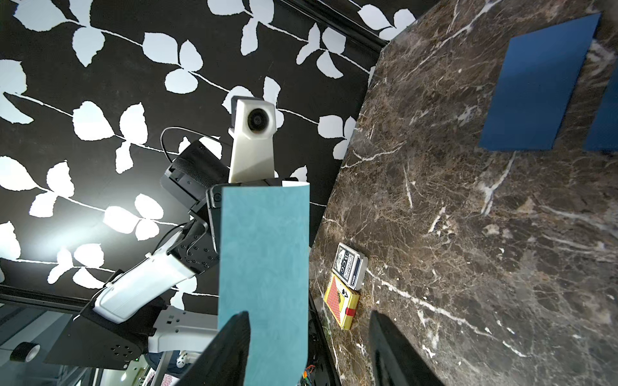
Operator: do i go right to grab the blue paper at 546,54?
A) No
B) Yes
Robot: B)
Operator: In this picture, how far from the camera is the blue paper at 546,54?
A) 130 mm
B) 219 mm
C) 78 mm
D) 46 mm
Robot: B)
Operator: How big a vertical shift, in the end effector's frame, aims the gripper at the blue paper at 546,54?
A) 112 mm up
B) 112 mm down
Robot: A)
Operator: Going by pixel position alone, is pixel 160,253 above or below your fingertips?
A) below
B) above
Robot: B)
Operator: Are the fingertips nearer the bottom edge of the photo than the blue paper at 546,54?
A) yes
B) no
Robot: A)
